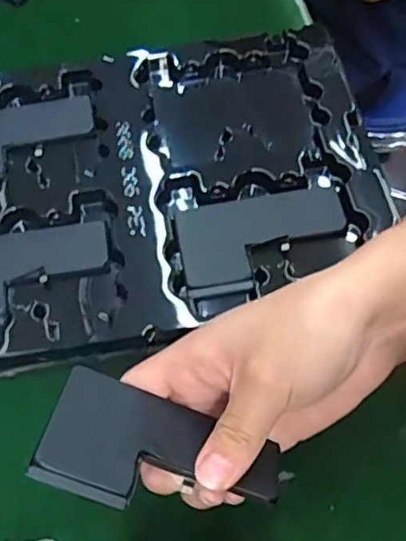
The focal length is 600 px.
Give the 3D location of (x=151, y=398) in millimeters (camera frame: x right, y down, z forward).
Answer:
(-22, 55, 256)

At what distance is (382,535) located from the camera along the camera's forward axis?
0.893 ft

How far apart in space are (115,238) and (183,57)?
14.3 cm

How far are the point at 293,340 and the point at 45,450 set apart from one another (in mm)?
101

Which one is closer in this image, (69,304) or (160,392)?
(160,392)

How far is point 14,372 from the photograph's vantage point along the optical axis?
309mm

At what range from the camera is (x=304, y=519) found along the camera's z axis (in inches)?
10.86

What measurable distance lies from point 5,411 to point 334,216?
0.212m

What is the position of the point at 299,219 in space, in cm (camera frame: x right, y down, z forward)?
(5.6, -2.9, 35.4)

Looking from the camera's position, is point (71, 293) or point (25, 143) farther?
point (25, 143)

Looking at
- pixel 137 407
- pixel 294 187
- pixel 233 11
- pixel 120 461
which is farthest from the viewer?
pixel 233 11

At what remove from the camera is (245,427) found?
0.751 ft

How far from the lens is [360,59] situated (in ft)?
2.405

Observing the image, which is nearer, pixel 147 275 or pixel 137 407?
pixel 137 407

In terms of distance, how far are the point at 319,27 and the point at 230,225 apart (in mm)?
165

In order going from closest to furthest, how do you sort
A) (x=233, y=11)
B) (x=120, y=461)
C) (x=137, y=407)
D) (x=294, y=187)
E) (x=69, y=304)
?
(x=120, y=461), (x=137, y=407), (x=69, y=304), (x=294, y=187), (x=233, y=11)

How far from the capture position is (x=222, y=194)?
363mm

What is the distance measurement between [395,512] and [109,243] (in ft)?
0.671

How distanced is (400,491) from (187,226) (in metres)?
0.181

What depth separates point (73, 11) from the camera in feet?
1.493

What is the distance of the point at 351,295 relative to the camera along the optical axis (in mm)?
239

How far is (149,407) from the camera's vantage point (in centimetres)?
25.2

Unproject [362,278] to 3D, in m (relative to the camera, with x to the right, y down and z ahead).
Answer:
(0.065, 0.003, 0.246)
